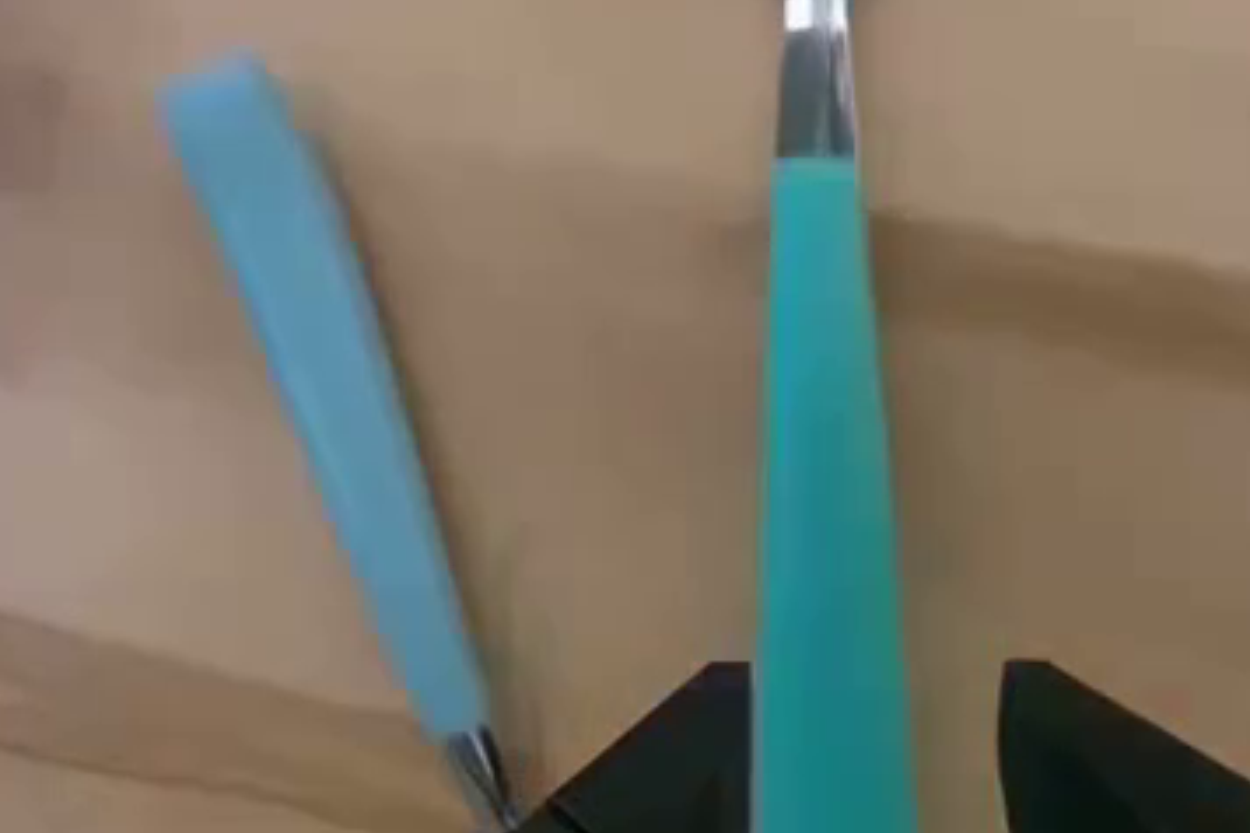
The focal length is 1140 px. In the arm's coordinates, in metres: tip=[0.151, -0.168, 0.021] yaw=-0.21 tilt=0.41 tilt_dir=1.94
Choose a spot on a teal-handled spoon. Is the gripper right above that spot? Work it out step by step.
Teal-handled spoon: pixel (828, 572)
Where the gripper would land: (939, 684)
Error right in the image ~ -0.012 m
Error up in the image ~ 0.014 m
Image right, in the arm's axes = (cos(yaw), sin(yaw)) = (cos(-0.21), sin(-0.21)) = (0.978, -0.208)
Image up, in the arm's axes = (-sin(yaw), cos(yaw)) = (0.208, 0.978)
Move = error right * image right + error up * image up = -0.012 * (0.978, -0.208) + 0.014 * (0.208, 0.978) = (-0.009, 0.016) m
Goal = tip + move = (0.151, -0.168) + (-0.009, 0.016) = (0.142, -0.152) m
Distance to move = sqrt((-0.009)**2 + 0.016**2) = 0.018 m
Lined up (within 0.02 m)? 0.018 < 0.02, so yes
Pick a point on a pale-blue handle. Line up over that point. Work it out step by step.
Pale-blue handle: pixel (344, 463)
Where the gripper would land: (939, 684)
Error right in the image ~ -0.075 m
Error up in the image ~ 0.026 m
Image right, in the arm's axes = (cos(yaw), sin(yaw)) = (cos(-0.21), sin(-0.21)) = (0.978, -0.208)
Image up, in the arm's axes = (-sin(yaw), cos(yaw)) = (0.208, 0.978)
Move = error right * image right + error up * image up = -0.075 * (0.978, -0.208) + 0.026 * (0.208, 0.978) = (-0.068, 0.041) m
Goal = tip + move = (0.151, -0.168) + (-0.068, 0.041) = (0.083, -0.127) m
Distance to move = sqrt((-0.068)**2 + 0.041**2) = 0.079 m
Already lined up (within 0.02 m)? 0.079 >= 0.02, so no
